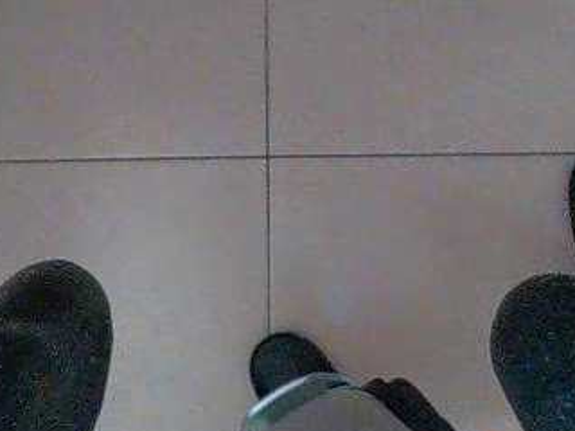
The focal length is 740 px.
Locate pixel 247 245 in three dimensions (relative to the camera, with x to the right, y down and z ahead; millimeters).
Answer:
(-35, 25, 621)

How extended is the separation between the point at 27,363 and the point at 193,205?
55.9 cm

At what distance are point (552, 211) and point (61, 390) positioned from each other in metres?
0.600

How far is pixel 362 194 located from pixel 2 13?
1.138 ft

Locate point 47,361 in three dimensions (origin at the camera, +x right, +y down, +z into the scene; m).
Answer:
(-0.025, 0.015, 0.075)

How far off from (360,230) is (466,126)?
0.407ft

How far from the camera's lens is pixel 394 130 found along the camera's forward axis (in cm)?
61.8

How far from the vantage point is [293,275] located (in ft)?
2.022

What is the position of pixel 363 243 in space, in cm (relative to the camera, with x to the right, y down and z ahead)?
(6.5, 2.4, 62.0)

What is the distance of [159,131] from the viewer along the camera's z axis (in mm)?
619

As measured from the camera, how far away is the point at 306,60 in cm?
61.7

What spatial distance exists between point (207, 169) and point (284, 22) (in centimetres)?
14.0

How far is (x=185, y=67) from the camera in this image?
62.0 centimetres

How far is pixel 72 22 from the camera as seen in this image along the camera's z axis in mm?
623

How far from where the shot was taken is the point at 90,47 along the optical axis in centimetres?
62.2

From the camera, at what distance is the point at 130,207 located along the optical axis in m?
0.628

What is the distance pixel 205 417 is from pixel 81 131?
268 mm

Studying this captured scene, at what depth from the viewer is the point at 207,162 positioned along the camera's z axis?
0.621 meters
